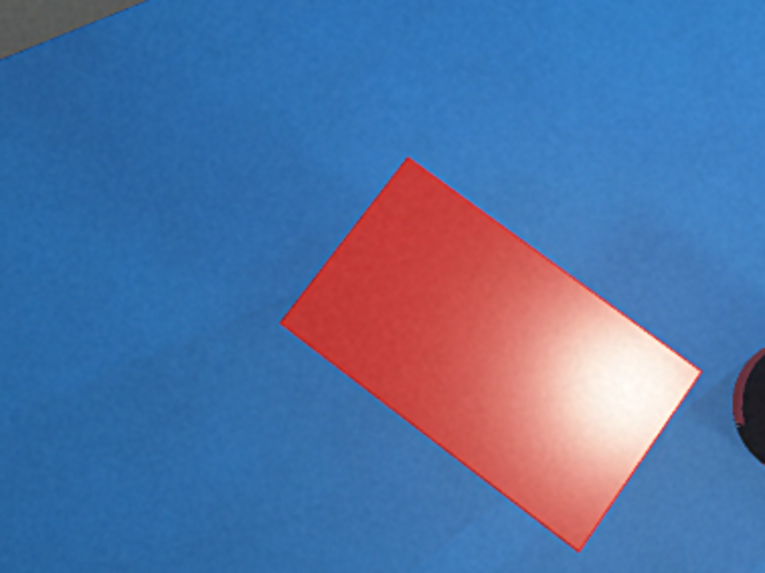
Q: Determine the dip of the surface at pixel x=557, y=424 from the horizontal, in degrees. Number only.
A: 0
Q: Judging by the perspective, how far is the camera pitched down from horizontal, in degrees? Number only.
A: 83
